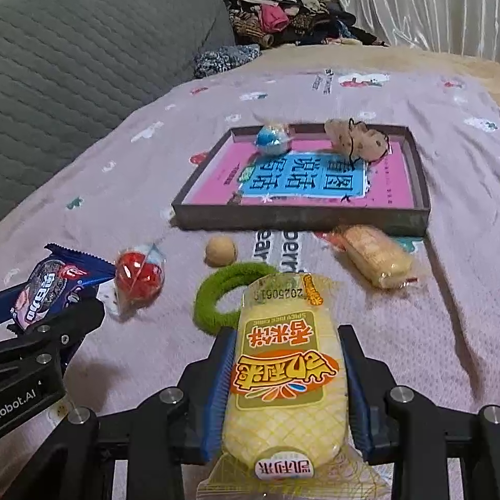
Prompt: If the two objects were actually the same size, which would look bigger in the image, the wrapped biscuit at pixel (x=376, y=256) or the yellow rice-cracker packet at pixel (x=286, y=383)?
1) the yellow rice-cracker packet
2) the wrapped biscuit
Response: 1)

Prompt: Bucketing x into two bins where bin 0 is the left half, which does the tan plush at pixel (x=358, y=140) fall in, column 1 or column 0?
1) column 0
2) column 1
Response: 2)

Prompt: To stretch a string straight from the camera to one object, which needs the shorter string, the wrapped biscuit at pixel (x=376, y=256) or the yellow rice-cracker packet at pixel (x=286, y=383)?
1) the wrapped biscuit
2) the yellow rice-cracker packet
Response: 2)

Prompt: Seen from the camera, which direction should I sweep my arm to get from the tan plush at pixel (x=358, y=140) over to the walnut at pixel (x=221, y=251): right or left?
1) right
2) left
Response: 2)

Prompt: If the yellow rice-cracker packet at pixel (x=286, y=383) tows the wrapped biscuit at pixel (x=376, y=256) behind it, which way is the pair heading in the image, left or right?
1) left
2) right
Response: 1)

